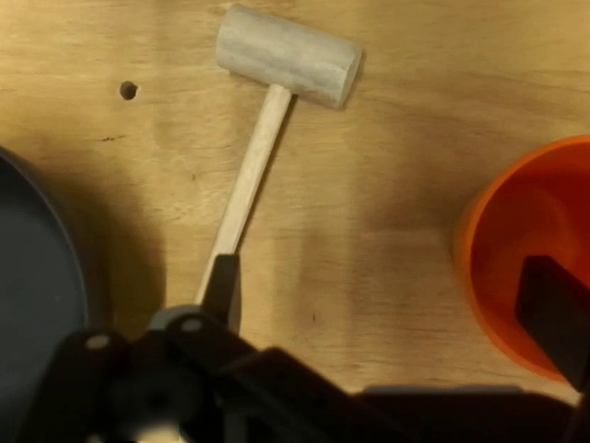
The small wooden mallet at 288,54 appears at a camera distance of 23 centimetres.
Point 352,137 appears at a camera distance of 26 centimetres.
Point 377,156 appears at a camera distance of 26 centimetres.
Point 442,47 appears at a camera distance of 25 centimetres.
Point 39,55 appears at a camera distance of 28 centimetres.
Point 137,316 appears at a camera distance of 27 centimetres.
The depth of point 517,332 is 20 centimetres.
